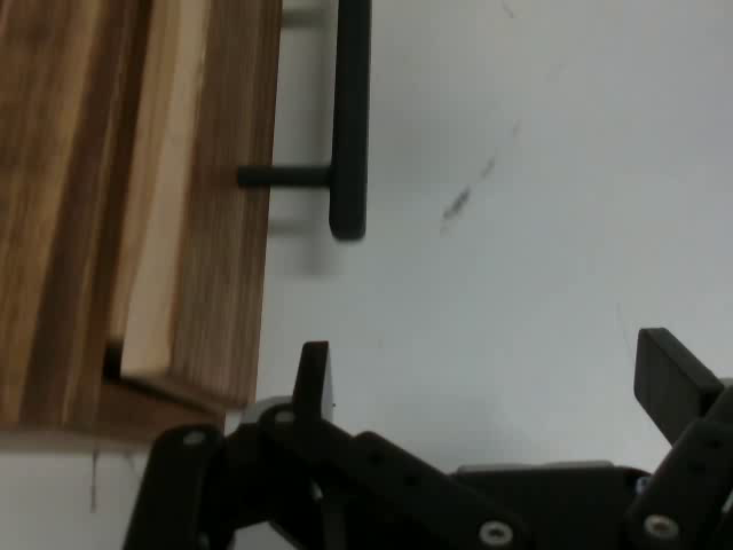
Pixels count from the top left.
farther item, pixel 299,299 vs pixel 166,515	pixel 299,299
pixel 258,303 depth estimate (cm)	31.8
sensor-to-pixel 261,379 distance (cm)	31.7
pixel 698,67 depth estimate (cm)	35.2
